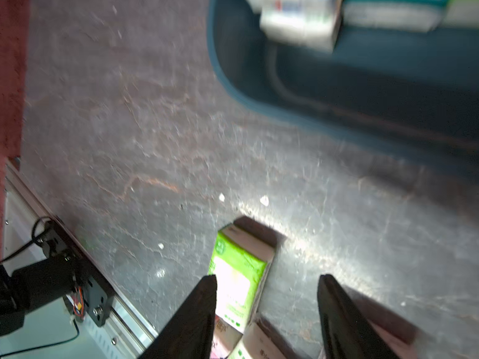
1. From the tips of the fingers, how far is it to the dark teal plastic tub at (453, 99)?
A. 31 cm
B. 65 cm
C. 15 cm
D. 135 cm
C
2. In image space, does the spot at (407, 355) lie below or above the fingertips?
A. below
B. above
A
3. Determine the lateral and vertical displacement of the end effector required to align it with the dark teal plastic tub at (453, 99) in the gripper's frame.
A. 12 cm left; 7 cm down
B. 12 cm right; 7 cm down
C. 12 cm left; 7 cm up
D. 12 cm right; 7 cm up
D
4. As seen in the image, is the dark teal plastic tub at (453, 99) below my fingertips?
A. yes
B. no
B
